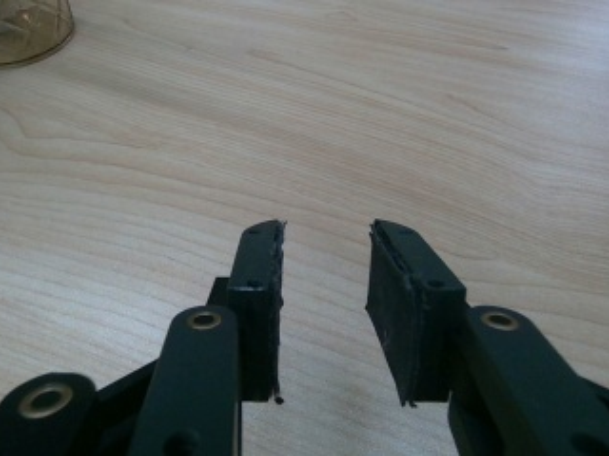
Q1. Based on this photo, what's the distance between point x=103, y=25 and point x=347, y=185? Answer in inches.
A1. around 7.8 inches

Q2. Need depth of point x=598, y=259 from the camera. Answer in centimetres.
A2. around 16.5 centimetres

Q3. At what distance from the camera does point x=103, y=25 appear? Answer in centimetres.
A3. around 25.8 centimetres

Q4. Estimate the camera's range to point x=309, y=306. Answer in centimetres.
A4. around 15.1 centimetres

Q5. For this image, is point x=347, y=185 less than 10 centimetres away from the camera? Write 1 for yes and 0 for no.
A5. 0

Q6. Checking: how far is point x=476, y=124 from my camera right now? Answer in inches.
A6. around 8.2 inches

